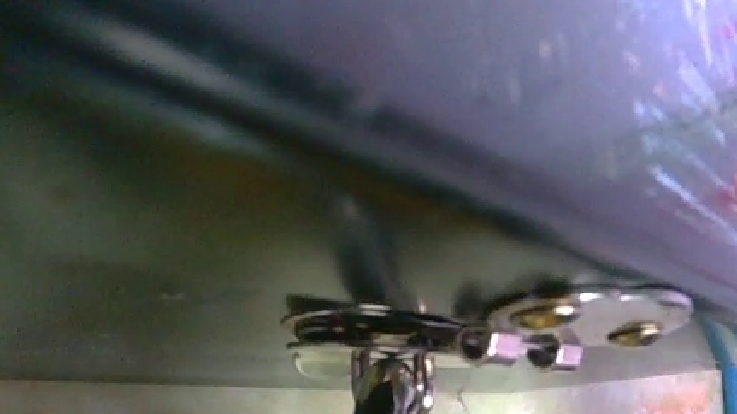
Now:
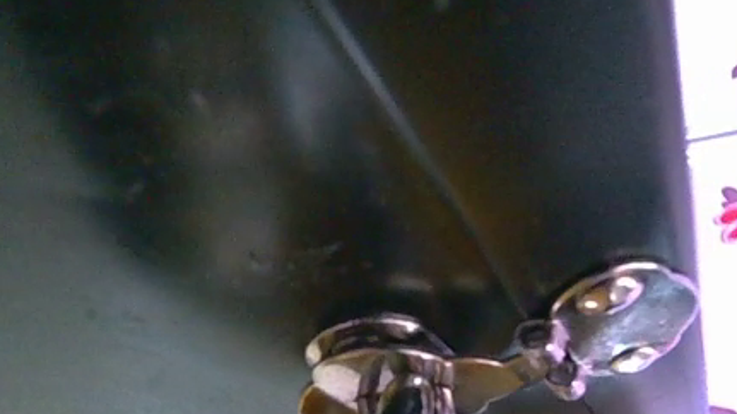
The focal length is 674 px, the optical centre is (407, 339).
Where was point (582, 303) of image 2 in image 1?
moved
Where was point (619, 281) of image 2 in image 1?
moved
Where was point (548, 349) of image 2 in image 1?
moved
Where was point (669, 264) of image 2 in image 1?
moved
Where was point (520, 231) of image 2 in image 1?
moved
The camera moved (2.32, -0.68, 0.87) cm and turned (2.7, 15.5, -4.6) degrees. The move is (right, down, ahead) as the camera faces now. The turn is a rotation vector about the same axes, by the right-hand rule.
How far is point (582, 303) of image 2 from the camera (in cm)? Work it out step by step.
In image 1: it moved, so can't triangulate
Depth ≈ 7.3 cm
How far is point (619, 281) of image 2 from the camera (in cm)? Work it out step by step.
In image 1: it moved, so can't triangulate
Depth ≈ 6.9 cm
